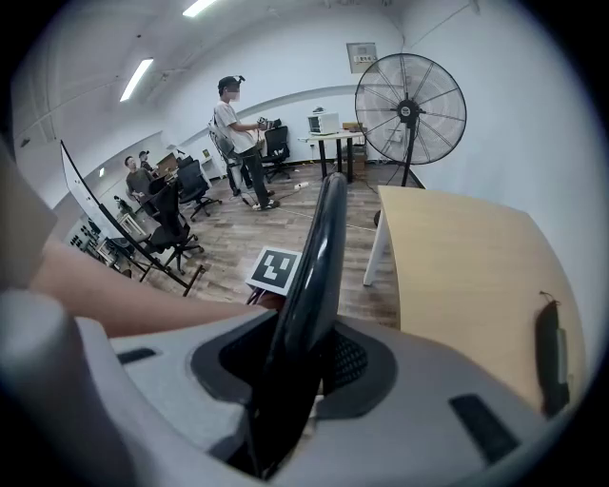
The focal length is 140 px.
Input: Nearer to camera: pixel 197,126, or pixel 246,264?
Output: Pixel 246,264
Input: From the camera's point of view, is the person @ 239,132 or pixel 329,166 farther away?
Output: Pixel 329,166
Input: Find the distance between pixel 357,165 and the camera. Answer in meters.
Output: 2.42 metres
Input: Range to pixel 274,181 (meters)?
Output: 2.76 metres
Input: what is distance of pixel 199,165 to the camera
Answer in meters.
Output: 2.35 metres
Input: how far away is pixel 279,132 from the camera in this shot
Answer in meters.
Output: 2.55 metres
